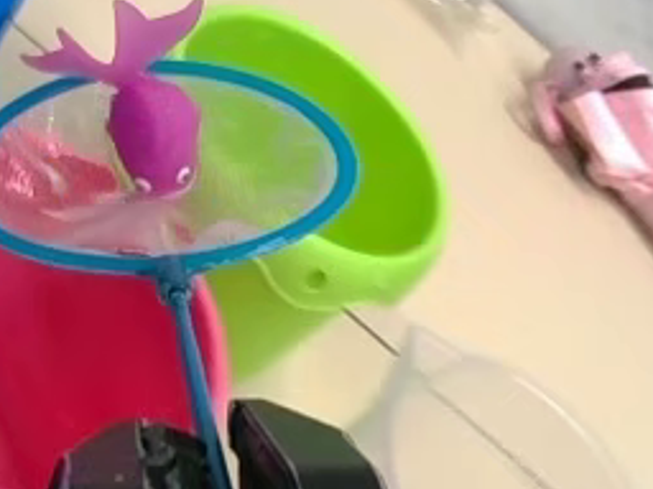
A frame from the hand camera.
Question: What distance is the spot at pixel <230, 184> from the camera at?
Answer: approx. 7.6 in

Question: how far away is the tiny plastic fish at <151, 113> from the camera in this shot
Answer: approx. 7.7 in

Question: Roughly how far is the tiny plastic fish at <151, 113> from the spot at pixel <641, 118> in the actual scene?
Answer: approx. 21.6 in

